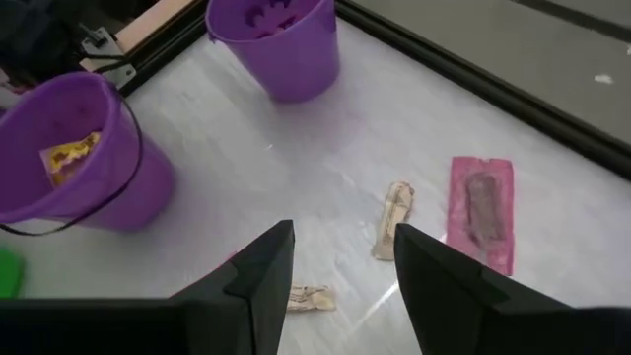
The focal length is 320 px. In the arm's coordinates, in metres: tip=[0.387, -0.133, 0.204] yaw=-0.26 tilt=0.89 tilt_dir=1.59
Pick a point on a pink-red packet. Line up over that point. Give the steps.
Pink-red packet: pixel (481, 209)
Going straight down, the gripper lands at: (403, 302)
Offset right in the image ≈ 0.081 m
Offset up in the image ≈ 0.077 m
Image right, in the arm's axes = (cos(yaw), sin(yaw)) = (cos(-0.26), sin(-0.26)) = (0.966, -0.257)
Image up, in the arm's axes = (-sin(yaw), cos(yaw)) = (0.257, 0.966)
Move = offset right × image right + offset up × image up = 0.081 × (0.966, -0.257) + 0.077 × (0.257, 0.966) = (0.098, 0.054) m
Target = tip + move = (0.387, -0.133) + (0.098, 0.054) = (0.485, -0.079) m
Length of the move = √(0.098² + 0.054²) = 0.112 m
Lined up already (within 0.02 m)? 0.112 ≥ 0.02, so no
